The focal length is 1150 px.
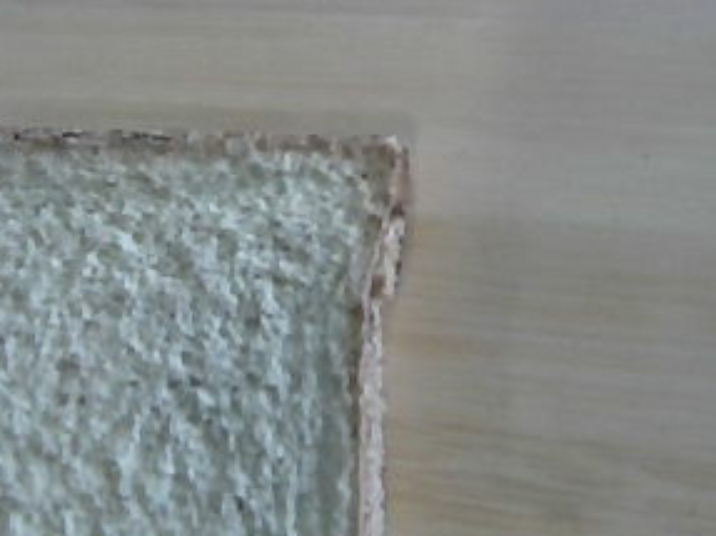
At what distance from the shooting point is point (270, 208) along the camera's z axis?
0.708 feet

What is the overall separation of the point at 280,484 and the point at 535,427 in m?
0.047

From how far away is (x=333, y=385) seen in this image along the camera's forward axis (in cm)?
21.3

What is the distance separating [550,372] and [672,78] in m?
0.059

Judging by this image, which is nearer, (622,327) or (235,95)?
(622,327)

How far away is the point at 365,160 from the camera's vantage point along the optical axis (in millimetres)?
214

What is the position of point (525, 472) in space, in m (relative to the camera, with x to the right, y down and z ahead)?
(0.030, 0.037, 0.213)

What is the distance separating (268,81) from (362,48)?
21 mm

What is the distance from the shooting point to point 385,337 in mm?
222

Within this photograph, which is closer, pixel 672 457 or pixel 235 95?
pixel 672 457

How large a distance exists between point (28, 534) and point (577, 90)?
134mm

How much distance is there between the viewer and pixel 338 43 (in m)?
0.228

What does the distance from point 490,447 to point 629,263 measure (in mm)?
42

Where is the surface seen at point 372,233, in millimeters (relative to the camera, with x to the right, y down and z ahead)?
(3, -6, 212)

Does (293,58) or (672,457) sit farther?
(293,58)

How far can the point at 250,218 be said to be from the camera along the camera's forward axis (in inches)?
8.53

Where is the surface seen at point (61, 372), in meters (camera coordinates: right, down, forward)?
(-0.057, 0.020, 0.225)

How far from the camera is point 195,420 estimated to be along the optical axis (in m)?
0.219

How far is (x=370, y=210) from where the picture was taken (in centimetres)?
21.3

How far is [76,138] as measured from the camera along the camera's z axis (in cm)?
22.4

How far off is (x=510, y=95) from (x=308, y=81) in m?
0.041
